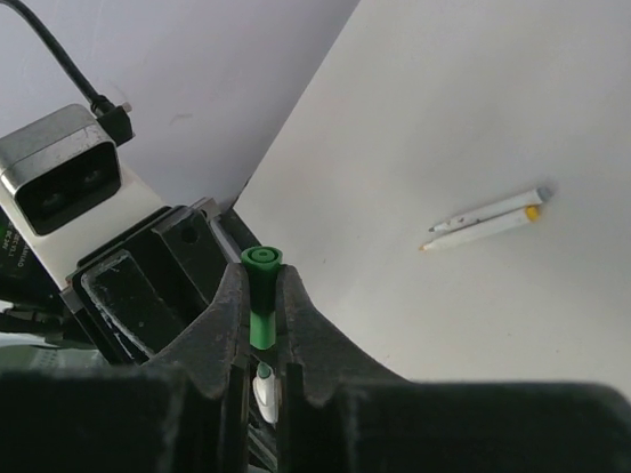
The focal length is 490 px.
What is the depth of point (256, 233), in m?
0.699
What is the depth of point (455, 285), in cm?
44.0
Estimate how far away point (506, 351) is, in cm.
38.8
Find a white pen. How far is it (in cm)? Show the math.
Position in the image: (531, 199)
Endpoints: (435, 231), (549, 192)
Size in the image = sqrt((549 - 435)**2 + (231 - 192)**2) = 120 px
True size ~ 10.2 cm
Depth = focal length * true size / size in the image = 490 * 10.2 / 120 = 41.6 cm
